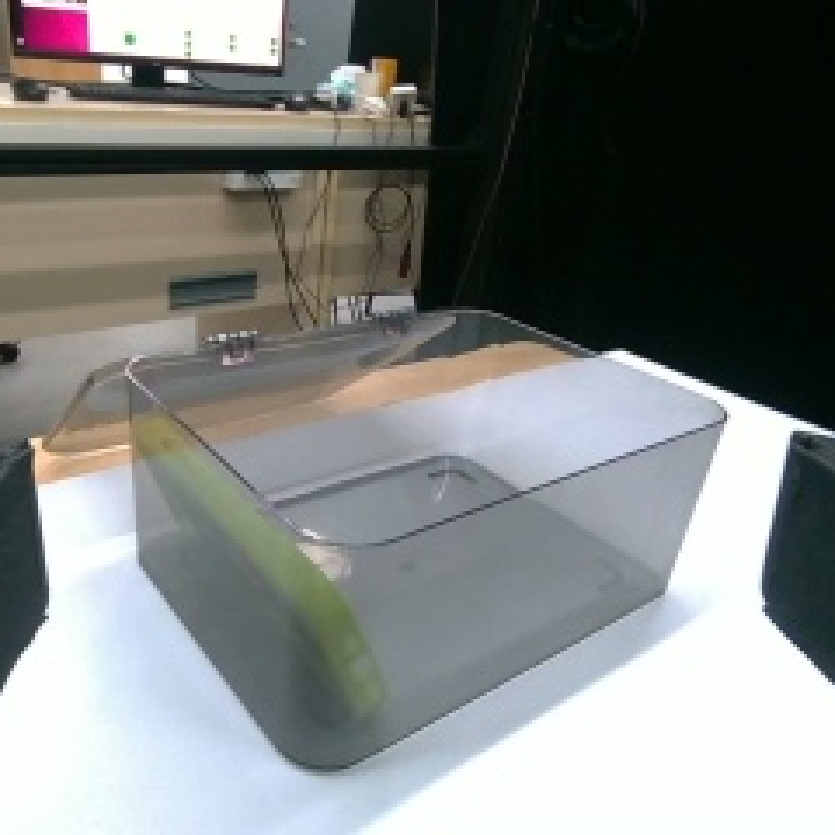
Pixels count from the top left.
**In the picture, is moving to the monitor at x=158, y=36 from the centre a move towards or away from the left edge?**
Towards

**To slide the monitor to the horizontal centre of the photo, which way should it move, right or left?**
Right

